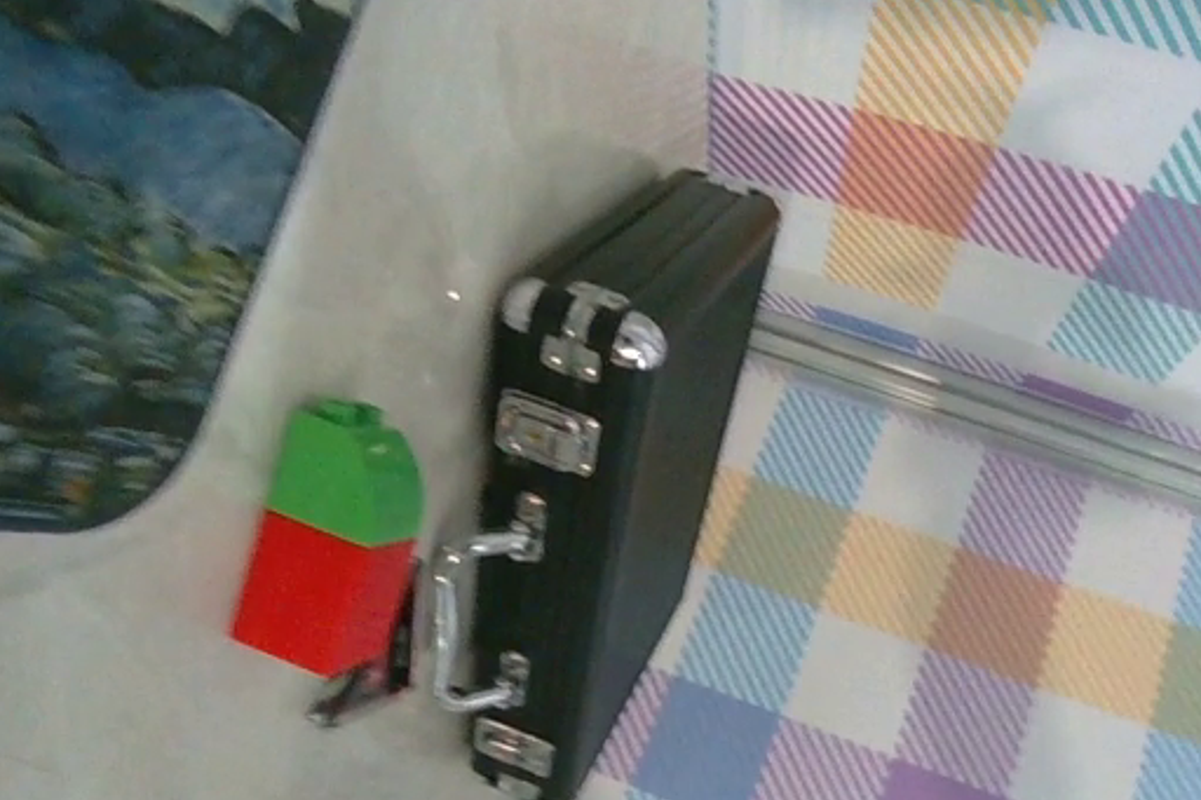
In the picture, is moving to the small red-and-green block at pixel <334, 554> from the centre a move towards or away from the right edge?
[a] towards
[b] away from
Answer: b
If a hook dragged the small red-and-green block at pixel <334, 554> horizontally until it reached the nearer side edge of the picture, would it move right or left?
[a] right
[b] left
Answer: b
